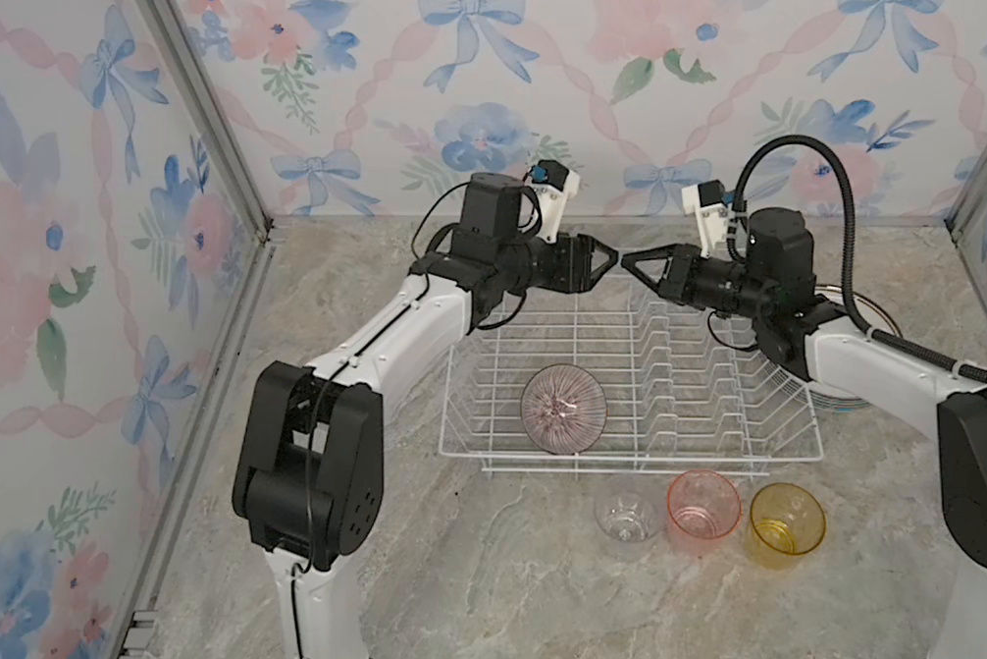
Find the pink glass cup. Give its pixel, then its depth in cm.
(701, 514), 90.6 cm
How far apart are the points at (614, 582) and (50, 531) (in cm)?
60.8
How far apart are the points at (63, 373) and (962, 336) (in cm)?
116.5
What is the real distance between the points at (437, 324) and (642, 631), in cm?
44.9
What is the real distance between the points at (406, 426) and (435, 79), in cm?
49.6
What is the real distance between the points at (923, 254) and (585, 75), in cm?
62.2
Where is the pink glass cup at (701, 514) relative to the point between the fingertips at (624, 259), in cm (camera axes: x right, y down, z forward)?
9.7, 31.3, 1.4
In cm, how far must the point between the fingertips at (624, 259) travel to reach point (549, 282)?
10.6
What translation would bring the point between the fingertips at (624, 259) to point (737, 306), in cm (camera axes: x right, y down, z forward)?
11.8, 5.6, -8.5
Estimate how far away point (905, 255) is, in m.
1.184
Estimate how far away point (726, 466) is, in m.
0.954
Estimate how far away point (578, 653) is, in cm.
81.3
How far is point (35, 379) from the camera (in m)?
0.733
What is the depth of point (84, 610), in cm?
82.8
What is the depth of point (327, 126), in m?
1.125
